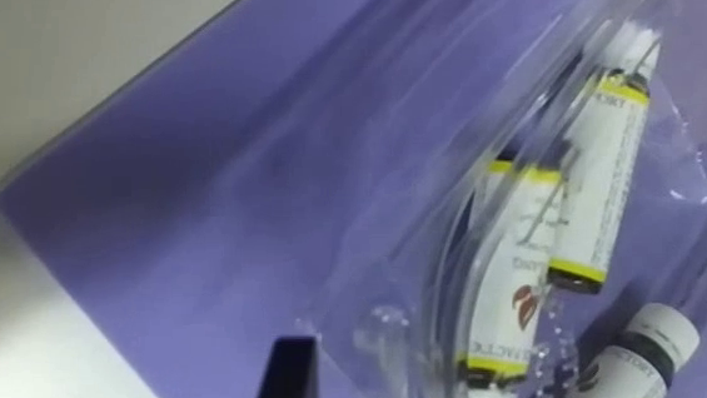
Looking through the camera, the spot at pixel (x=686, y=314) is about 32.5 centimeters away.
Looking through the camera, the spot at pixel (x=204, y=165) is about 22.8 centimeters away.
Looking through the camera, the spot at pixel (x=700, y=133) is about 32.5 centimeters away.
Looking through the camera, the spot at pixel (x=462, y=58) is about 26.9 centimeters away.
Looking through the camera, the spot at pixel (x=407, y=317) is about 25.7 centimeters away.
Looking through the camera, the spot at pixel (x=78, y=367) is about 21.3 centimeters away.
